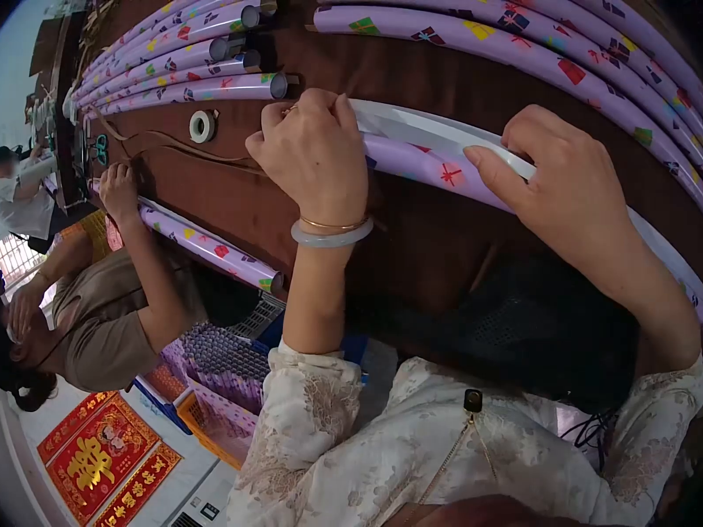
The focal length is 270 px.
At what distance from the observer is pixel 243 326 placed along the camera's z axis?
51.32 inches

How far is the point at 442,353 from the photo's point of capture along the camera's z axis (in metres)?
0.31

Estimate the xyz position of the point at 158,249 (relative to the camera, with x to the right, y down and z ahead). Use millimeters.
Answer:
(-400, -31, 457)

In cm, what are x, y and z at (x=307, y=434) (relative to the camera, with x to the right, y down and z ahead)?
(-3.9, 16.2, 21.6)

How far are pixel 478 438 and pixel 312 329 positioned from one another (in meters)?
0.20

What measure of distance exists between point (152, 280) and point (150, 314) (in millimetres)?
71

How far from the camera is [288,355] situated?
28.3 cm

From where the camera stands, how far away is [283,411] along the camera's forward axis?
228 millimetres

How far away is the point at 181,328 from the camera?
0.53 meters

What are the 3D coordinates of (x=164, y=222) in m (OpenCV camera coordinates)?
(-0.325, -0.073, 0.384)

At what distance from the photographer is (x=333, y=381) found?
0.27 m

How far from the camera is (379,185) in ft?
0.85

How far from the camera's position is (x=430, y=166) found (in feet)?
0.66

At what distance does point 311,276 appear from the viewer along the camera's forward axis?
0.23 meters
